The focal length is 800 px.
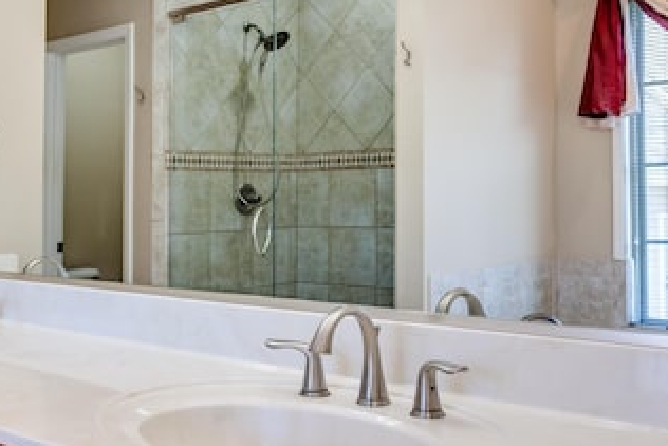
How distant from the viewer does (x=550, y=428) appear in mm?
1073

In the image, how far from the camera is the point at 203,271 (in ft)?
5.10

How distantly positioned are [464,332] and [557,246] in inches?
7.4

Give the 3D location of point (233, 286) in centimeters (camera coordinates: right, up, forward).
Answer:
(-19, -12, 151)

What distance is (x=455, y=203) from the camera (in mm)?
1243

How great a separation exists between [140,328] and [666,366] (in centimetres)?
97

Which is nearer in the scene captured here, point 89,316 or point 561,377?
point 561,377

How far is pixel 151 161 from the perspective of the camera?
5.39 feet

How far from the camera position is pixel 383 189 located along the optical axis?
1.32 metres

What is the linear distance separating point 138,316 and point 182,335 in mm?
134

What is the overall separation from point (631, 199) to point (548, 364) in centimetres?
25

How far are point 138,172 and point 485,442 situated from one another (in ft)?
3.16

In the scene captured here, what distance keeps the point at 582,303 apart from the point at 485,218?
0.17 m

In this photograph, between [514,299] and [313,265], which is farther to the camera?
[313,265]

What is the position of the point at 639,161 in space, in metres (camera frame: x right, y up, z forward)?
(0.39, 0.08, 1.07)

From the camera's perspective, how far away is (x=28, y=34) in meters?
1.94

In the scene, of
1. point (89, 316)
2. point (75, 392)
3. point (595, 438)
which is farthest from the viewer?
point (89, 316)

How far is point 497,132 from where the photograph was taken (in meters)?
1.18

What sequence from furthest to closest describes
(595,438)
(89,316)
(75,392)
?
(89,316), (75,392), (595,438)

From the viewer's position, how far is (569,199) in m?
1.11

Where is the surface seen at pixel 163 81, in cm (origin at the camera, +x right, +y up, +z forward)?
(-35, 29, 161)

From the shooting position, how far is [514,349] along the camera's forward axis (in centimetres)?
117

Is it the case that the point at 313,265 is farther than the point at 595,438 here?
Yes
